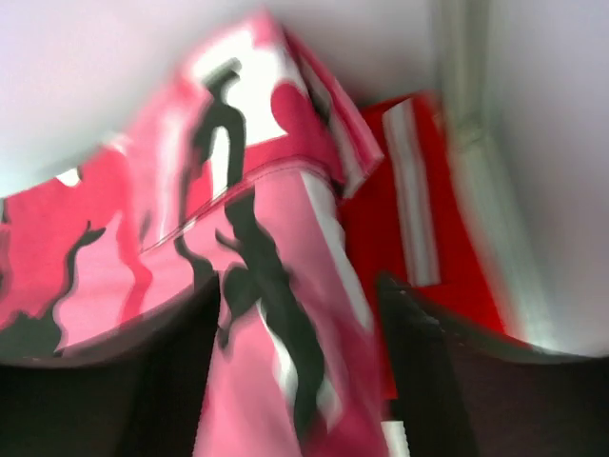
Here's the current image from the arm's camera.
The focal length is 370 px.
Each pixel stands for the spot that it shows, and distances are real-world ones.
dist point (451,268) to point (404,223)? 4.1 cm
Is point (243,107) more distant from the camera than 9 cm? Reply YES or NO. YES
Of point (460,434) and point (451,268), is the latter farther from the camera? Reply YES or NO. YES
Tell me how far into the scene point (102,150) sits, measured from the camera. 31.9 cm
